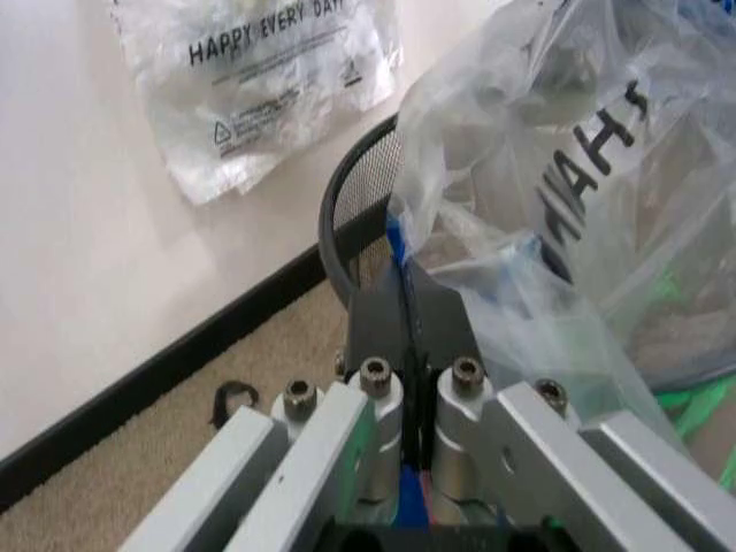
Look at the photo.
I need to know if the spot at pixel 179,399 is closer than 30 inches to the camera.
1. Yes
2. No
1.
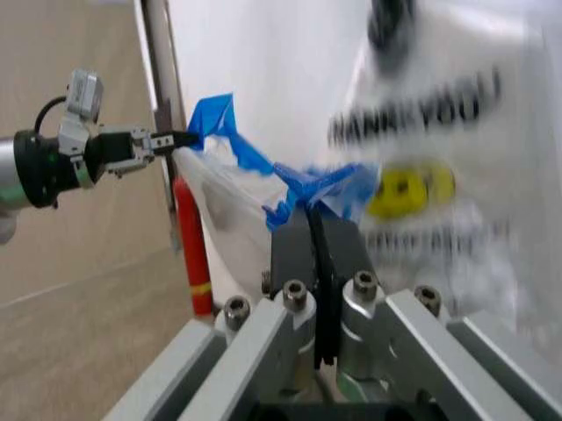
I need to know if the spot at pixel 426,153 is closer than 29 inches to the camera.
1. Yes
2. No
1.
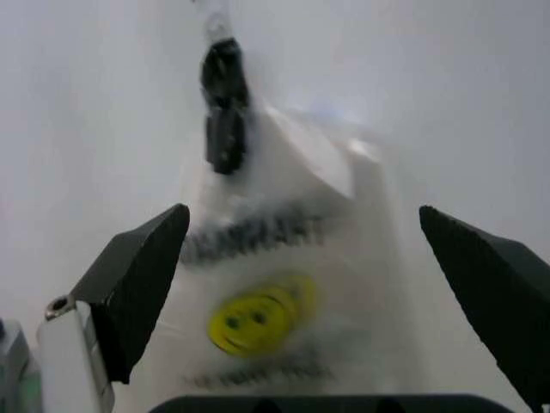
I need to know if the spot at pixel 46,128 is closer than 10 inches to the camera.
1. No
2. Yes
1.
